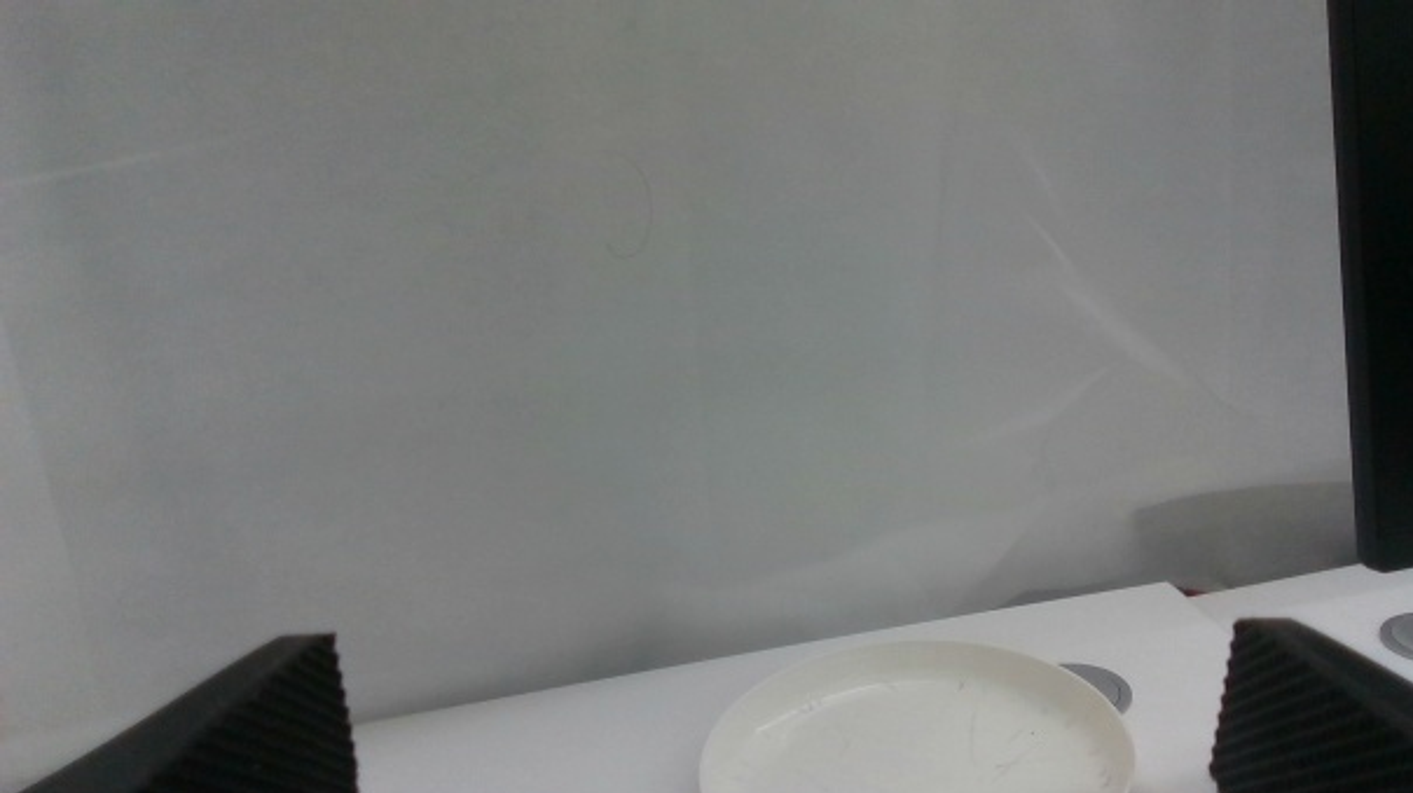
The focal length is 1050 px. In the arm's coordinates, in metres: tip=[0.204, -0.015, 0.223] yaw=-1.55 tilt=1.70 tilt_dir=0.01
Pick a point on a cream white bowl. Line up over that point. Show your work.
Cream white bowl: pixel (920, 747)
Going straight down, the gripper lands: below the picture
Error right in the picture ≈ 0.050 m
Error up in the picture ≈ 0.341 m
Picture right, in the arm's axes = (cos(yaw), sin(yaw)) = (cos(-1.55), sin(-1.55)) = (0.021, -1.000)
Picture up, in the arm's axes = (-sin(yaw), cos(yaw)) = (1.000, 0.021)
Move = error right · picture right + error up · picture up = 0.050 · (0.021, -1.000) + 0.341 · (1.000, 0.021) = (0.342, -0.043) m
New position = tip + move = (0.204, -0.015) + (0.342, -0.043) = (0.546, -0.058) m
Length of the move = √(0.342² + (-0.043)²) = 0.345 m
Lined up before moving (within 0.02 m)? 0.345 ≥ 0.02, so no
